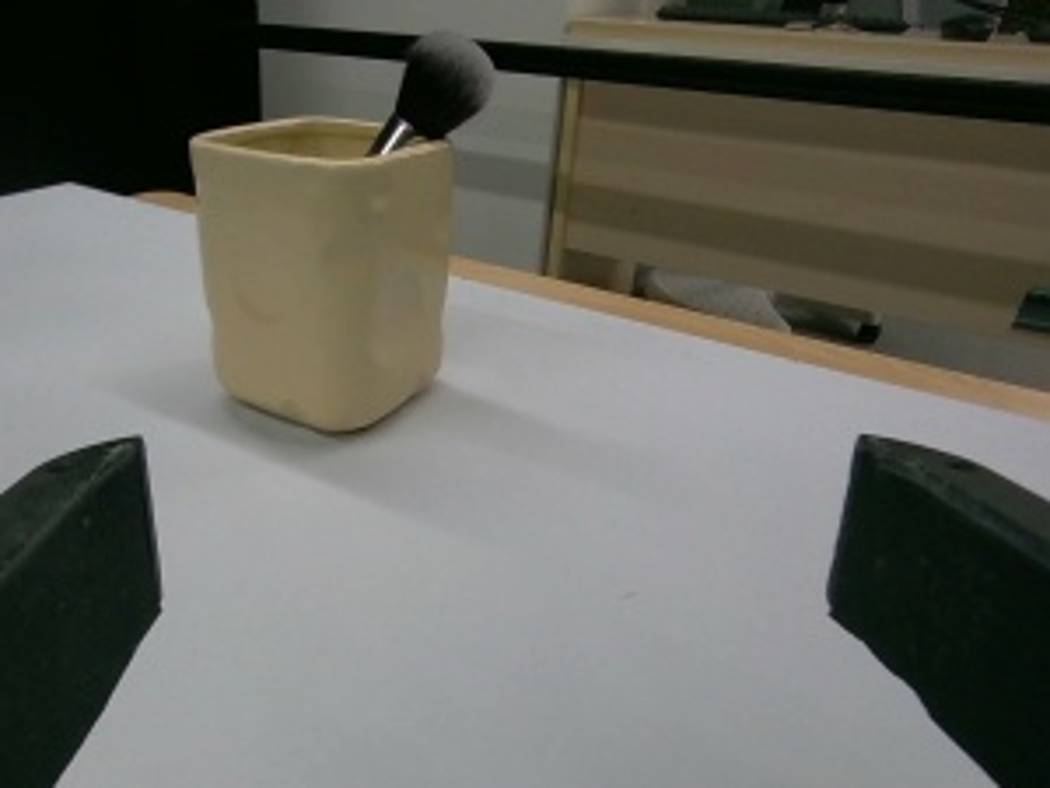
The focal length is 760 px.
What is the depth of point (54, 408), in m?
0.33
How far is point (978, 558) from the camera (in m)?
0.07
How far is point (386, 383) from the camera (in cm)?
31.2
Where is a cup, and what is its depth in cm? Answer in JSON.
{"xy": [323, 218], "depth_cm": 26.3}
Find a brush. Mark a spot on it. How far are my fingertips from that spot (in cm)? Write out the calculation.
Where the fingertips would meet: at (489, 463), depth: about 11.2 cm
Brush: at (449, 64), depth: about 29.0 cm
Forward = object depth - fingertip depth = 29.0 - 11.2 = 17.8 cm
Right of the fingertips: about -0.1 cm
Down from the fingertips: about -14.2 cm
Total distance = sqrt(forward^2 + right^2 + down^2) = sqrt(17.8^2 + (-0.1)^2 + (-14.2)^2) = 22.8 cm
